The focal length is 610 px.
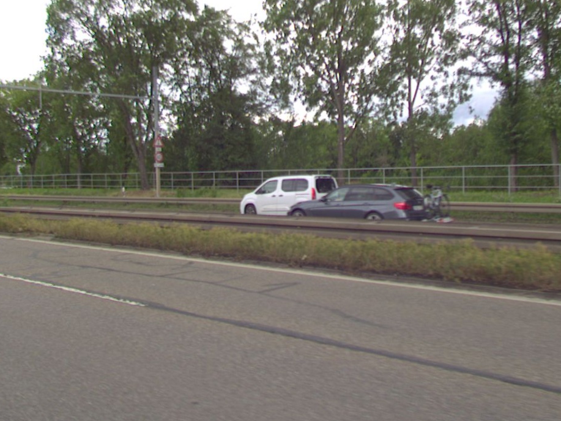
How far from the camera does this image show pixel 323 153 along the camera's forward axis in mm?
45147

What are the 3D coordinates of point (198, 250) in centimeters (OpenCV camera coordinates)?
(-170, 81, 1274)

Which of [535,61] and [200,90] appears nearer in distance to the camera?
[535,61]

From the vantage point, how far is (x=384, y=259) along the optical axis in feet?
32.3

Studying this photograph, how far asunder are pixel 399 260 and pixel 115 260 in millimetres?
5428

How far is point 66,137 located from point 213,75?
73.1ft

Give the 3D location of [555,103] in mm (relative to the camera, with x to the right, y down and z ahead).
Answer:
(12161, -4615, 26660)

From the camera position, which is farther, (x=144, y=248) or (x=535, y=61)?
(x=535, y=61)

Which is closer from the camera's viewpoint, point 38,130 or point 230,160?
point 230,160

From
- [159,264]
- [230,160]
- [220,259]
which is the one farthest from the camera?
[230,160]

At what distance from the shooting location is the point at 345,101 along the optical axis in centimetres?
3576

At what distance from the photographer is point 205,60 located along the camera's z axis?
43595 mm

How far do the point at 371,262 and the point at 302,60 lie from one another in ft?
81.8

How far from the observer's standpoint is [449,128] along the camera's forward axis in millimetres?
36006

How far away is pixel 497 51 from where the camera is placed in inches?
1133

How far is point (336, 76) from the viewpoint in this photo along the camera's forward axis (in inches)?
1455

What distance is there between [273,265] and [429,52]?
2527 cm

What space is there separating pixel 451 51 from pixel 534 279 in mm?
28500

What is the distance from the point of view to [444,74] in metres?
34.9

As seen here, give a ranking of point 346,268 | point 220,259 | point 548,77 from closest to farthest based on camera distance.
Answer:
point 346,268 → point 220,259 → point 548,77

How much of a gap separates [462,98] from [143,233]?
24.2 metres

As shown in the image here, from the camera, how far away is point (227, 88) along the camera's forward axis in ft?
143

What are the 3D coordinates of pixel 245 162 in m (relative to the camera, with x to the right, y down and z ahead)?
(-2.46, -3.34, 43.33)
